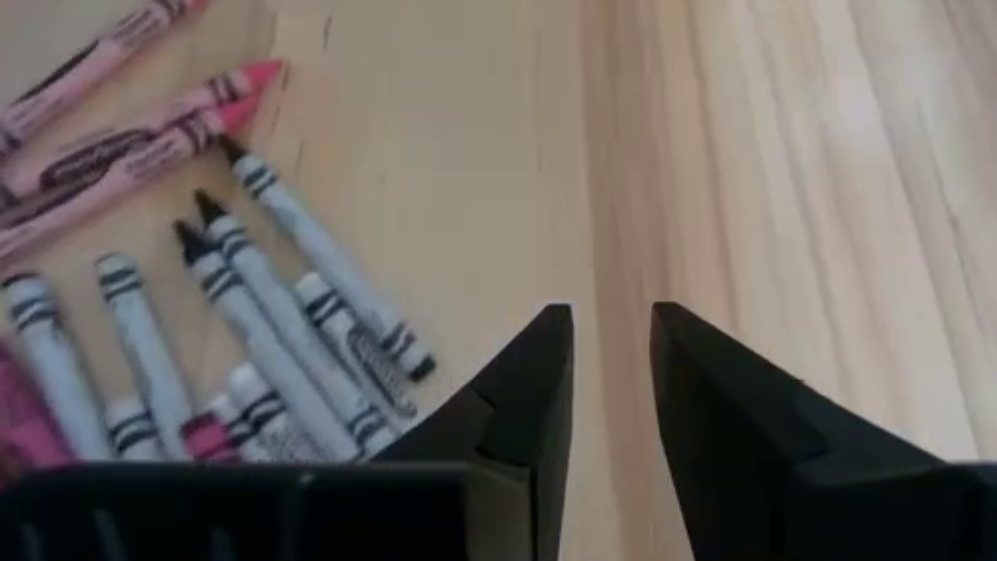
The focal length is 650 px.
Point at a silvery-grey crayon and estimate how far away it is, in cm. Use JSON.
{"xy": [328, 254], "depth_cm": 18.3}
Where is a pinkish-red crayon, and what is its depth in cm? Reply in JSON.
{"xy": [16, 418], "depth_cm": 14.3}
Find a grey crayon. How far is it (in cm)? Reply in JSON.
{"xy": [158, 380], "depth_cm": 15.6}
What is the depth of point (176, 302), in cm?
17.0
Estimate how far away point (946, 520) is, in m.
0.04
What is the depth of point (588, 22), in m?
0.25
